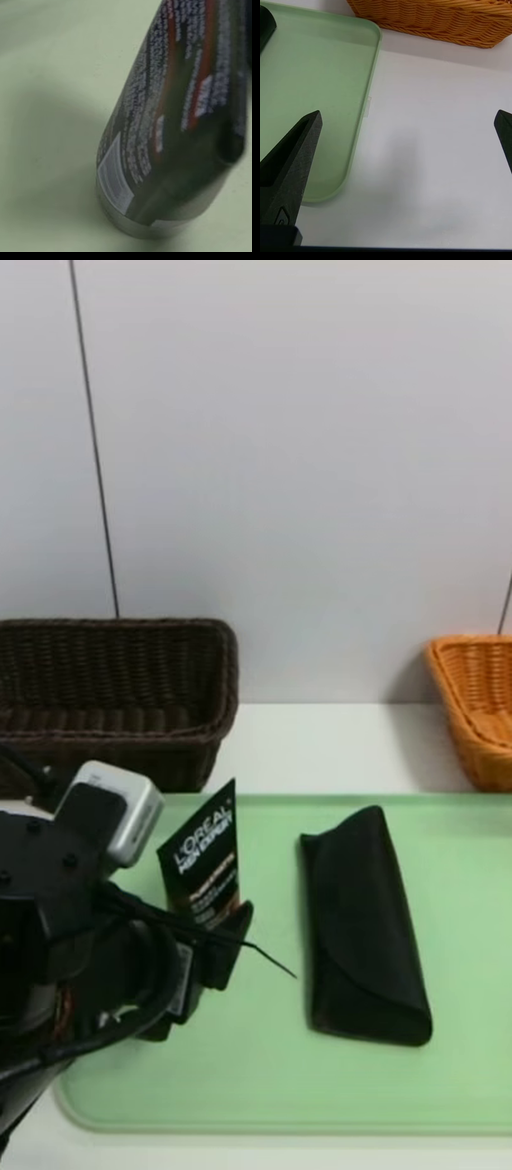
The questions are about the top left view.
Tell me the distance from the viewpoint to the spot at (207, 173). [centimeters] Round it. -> About 8 centimeters.
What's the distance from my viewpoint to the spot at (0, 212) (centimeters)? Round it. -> Close to 17 centimeters.
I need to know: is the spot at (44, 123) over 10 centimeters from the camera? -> yes
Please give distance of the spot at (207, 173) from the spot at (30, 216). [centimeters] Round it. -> approx 11 centimeters
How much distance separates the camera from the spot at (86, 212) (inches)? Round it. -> The depth is 7 inches.
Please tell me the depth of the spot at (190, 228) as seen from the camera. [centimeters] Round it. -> The spot at (190, 228) sits about 17 centimeters away.
